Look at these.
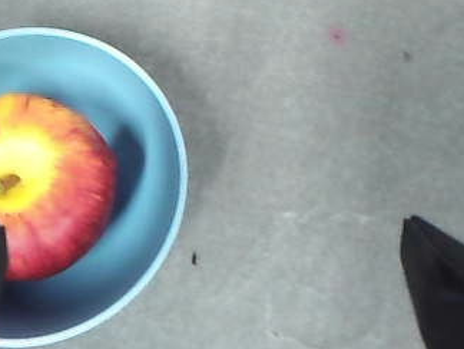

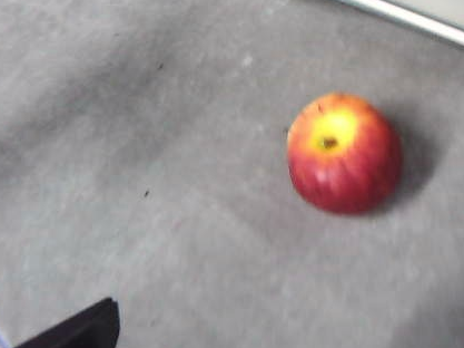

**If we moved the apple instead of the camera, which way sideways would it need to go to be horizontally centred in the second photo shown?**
left

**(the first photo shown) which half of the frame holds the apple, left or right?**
left

